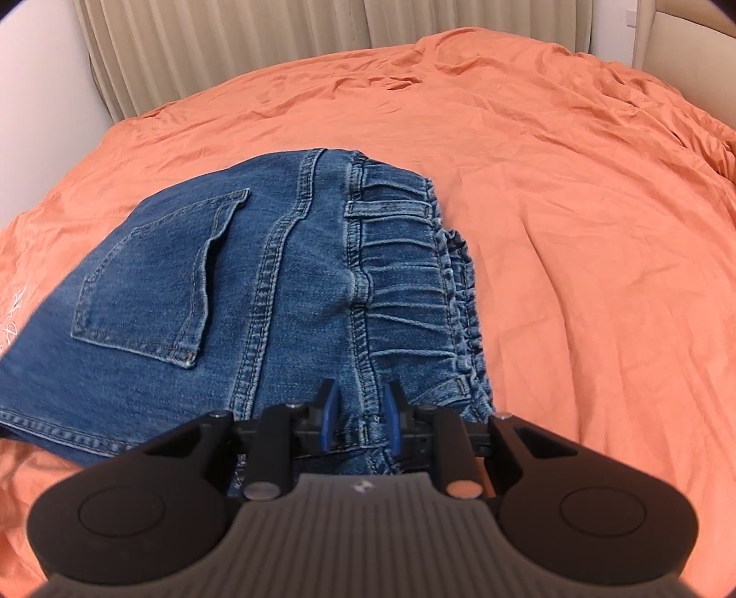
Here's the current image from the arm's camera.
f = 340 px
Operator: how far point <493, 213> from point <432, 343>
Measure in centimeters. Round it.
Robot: Around 14 cm.
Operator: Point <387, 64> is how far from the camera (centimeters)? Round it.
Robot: Around 60 cm.
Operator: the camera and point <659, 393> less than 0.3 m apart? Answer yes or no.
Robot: Yes.
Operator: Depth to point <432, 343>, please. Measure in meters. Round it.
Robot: Around 0.15 m.
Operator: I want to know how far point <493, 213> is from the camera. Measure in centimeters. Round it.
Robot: Around 24 cm.
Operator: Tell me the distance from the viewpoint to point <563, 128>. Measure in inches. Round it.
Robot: Around 13 in.
